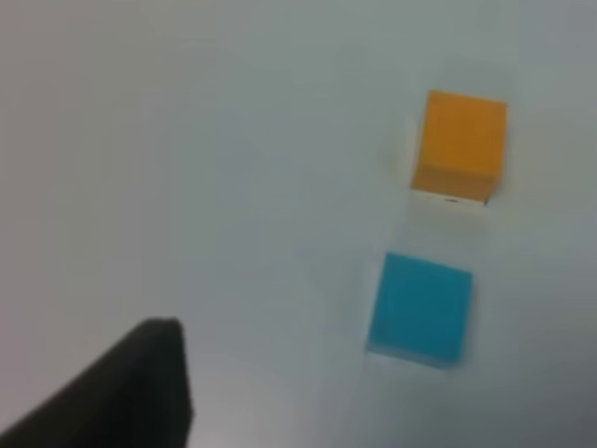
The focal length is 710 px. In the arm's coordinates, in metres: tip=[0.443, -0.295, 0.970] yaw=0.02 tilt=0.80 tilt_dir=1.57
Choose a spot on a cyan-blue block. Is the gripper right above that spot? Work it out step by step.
Cyan-blue block: at (419, 324)
Where the gripper would land: (365, 432)
Error right in the picture ≈ 0.023 m
Error up in the picture ≈ 0.042 m
Picture right, in the arm's axes = (cos(yaw), sin(yaw)) = (cos(0.02), sin(0.02)) = (1.000, 0.020)
Picture up, in the arm's axes = (-sin(yaw), cos(yaw)) = (-0.020, 1.000)
Move = error right * picture right + error up * picture up = 0.023 * (1.000, 0.020) + 0.042 * (-0.020, 1.000) = (0.022, 0.042) m
New position = tip + move = (0.443, -0.295) + (0.022, 0.042) = (0.465, -0.253) m
Distance to move = sqrt(0.022^2 + 0.042^2) = 0.047 m
Lined up (within 0.02 m)? 0.047 >= 0.02, so no
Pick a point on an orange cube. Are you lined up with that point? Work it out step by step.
Orange cube: at (460, 158)
Where the gripper would land: (365, 432)
Error right in the picture ≈ 0.046 m
Error up in the picture ≈ 0.119 m
Picture right, in the arm's axes = (cos(yaw), sin(yaw)) = (cos(0.02), sin(0.02)) = (1.000, 0.020)
Picture up, in the arm's axes = (-sin(yaw), cos(yaw)) = (-0.020, 1.000)
Move = error right * picture right + error up * picture up = 0.046 * (1.000, 0.020) + 0.119 * (-0.020, 1.000) = (0.044, 0.120) m
New position = tip + move = (0.443, -0.295) + (0.044, 0.120) = (0.487, -0.175) m
Distance to move = sqrt(0.044^2 + 0.120^2) = 0.128 m
Lined up (within 0.02 m)? 0.128 >= 0.02, so no
